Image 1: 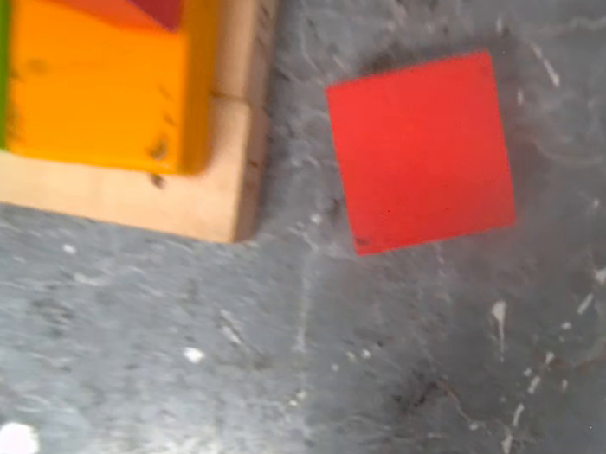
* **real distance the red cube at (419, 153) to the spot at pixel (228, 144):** 3.5 centimeters.
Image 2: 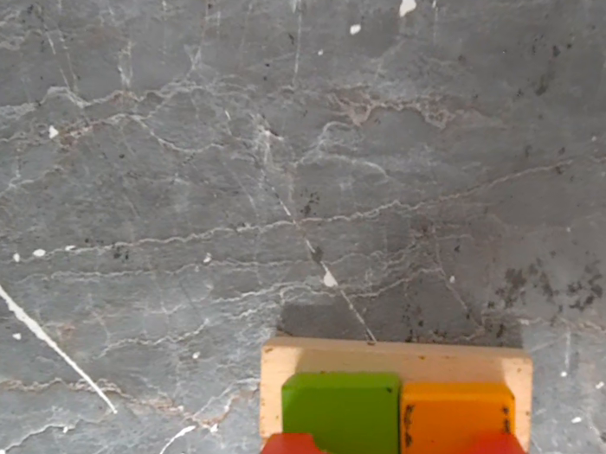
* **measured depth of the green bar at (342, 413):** 14.2 centimeters.
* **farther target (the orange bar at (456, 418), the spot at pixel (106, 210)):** The spot at pixel (106, 210).
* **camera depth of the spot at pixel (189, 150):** 18.3 centimeters.
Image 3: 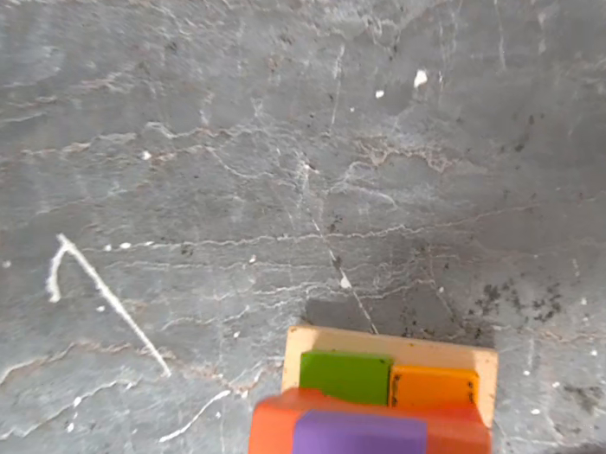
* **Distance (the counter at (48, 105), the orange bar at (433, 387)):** 18.9 centimeters.
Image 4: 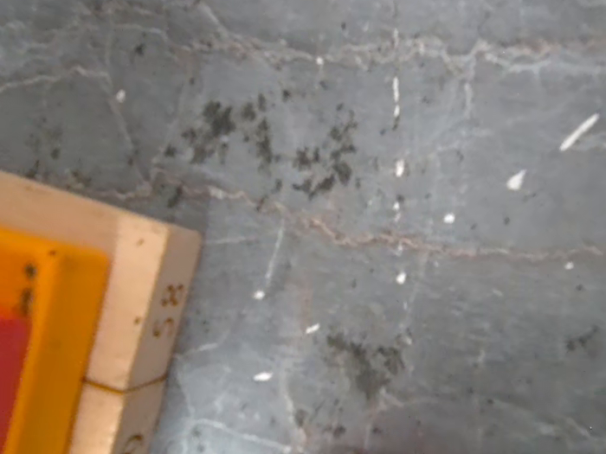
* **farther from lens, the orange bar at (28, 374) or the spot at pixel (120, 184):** The spot at pixel (120, 184).
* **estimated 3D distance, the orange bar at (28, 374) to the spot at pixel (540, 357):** 7.6 centimeters.
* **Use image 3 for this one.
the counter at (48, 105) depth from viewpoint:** 26.0 centimeters.
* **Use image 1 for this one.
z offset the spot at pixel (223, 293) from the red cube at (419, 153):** 2.4 centimeters.
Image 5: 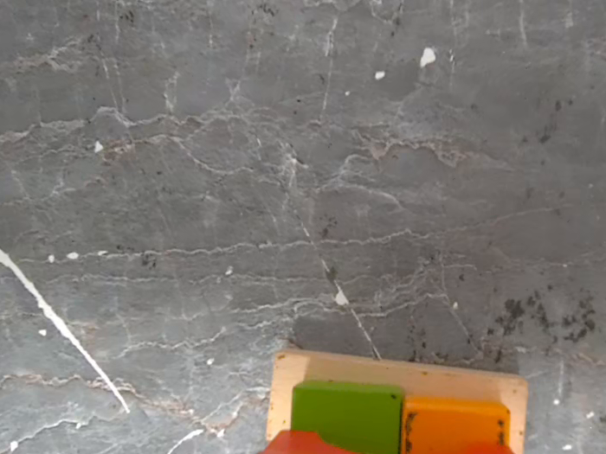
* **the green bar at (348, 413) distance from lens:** 15.1 centimeters.
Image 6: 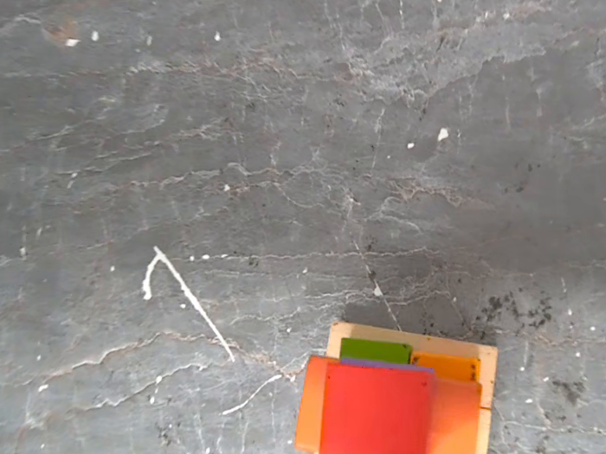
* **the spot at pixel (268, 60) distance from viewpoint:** 31.6 centimeters.
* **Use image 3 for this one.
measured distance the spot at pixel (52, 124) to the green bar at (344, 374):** 15.8 centimeters.
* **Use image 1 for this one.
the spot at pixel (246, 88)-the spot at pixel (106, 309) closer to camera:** The spot at pixel (246, 88).
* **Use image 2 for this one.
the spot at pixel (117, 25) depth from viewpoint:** 18.8 centimeters.
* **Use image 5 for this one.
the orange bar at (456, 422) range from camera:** 14.6 centimeters.
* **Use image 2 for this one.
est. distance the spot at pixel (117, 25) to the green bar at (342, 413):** 12.6 centimeters.
